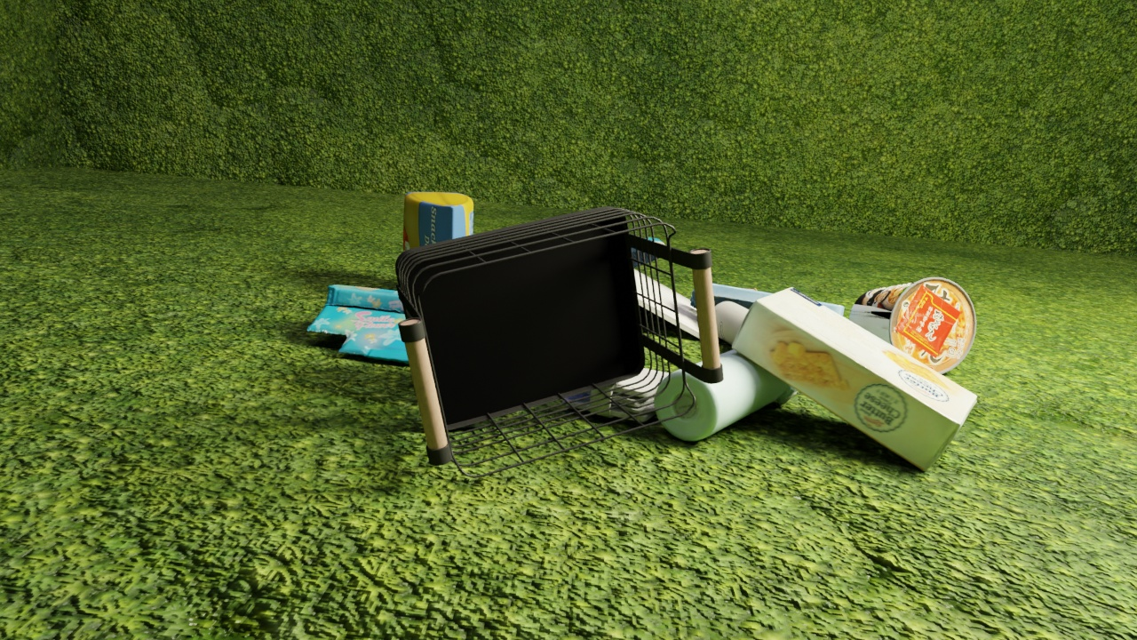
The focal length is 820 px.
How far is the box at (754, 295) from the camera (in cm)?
117.6
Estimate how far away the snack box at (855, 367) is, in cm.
77.1
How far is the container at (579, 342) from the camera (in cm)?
65.6
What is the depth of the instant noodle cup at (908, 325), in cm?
107.7
